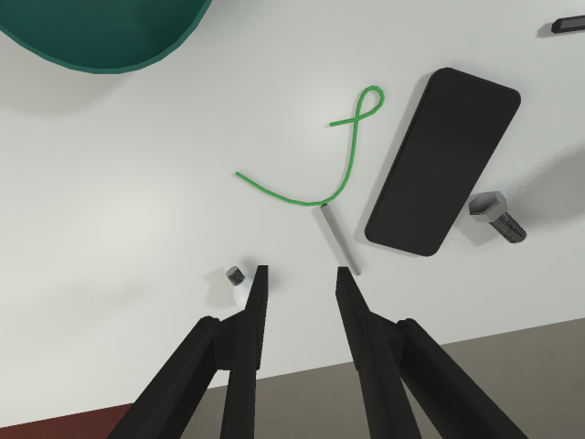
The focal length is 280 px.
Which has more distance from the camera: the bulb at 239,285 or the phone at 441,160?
The bulb is the farther one.
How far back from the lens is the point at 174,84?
The depth is 21.9 centimetres.
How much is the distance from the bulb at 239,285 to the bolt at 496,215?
I get 23.1 centimetres.
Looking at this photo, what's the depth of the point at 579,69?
About 20.9 centimetres.
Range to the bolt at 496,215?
It's 22.9 centimetres away.
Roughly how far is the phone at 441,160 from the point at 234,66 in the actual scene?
Estimated: 18.1 centimetres.
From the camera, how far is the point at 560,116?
Maybe 22.2 centimetres.
